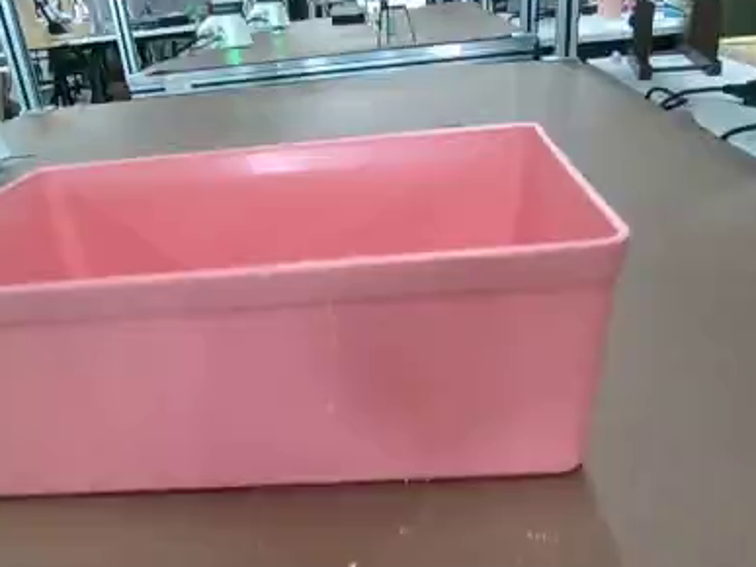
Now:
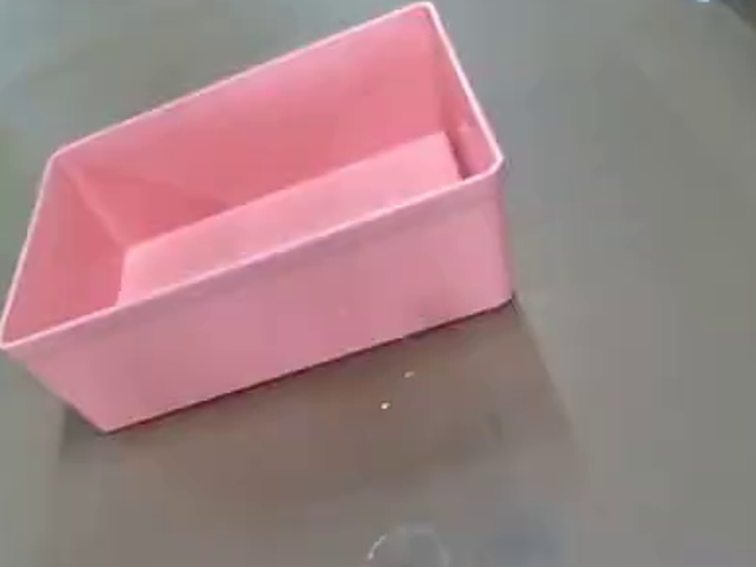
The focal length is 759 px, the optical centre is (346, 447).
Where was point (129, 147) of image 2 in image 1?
[133, 188]
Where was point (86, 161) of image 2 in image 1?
[76, 189]
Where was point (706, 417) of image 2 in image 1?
out of view
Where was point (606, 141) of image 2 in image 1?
[722, 329]
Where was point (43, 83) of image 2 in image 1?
hidden
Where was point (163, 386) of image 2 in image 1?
[35, 445]
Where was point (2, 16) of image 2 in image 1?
[86, 134]
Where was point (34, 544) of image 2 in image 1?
out of view
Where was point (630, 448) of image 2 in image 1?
out of view
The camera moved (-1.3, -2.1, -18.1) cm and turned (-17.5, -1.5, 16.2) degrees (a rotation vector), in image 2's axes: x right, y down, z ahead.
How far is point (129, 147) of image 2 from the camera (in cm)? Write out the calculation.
Same point in image 1: (133, 188)
Lens distortion: small
Without the rotation = (133, 188) rotated by (17.5, 1.5, -16.2) degrees = (14, -20)
Parallax in y = -20 - 147 = -167 px
Pixels from centre = -20 - 447 = -467 px
Depth = (focal length * move down - pixels from centre * move ahead) / parallax = (759 * (-2.1) - (-467) * (-18.1)) / (-167) = (-1593.9 - 8452.7) / (-167) = -10046.6 / (-167) = 60.2 cm
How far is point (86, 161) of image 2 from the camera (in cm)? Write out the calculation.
Same point in image 1: (76, 189)
Lens distortion: small
Without the rotation = (76, 189) rotated by (17.5, 1.5, -16.2) degrees = (-46, 2)
Parallax in y = 2 - 161 = -159 px
Pixels from centre = 2 - 447 = -445 px
Depth = (focal length * move down - pixels from centre * move ahead) / parallax = (759 * (-2.1) - (-445) * (-18.1)) / (-159) = (-1593.9 - 8054.5) / (-159) = -9648.4 / (-159) = 60.7 cm
